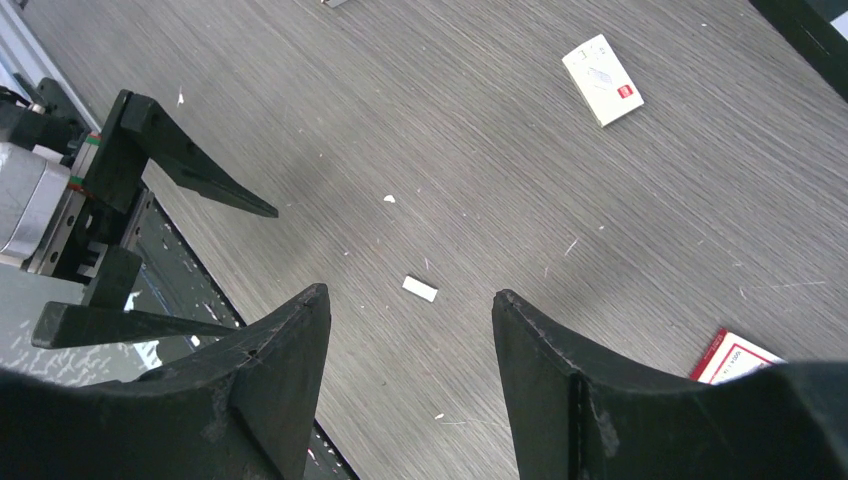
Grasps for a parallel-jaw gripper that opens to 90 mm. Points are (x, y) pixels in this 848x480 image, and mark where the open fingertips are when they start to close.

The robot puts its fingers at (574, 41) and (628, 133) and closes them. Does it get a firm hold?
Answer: Yes

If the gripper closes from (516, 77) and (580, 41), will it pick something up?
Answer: No

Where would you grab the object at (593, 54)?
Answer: [[568, 105], [635, 65]]

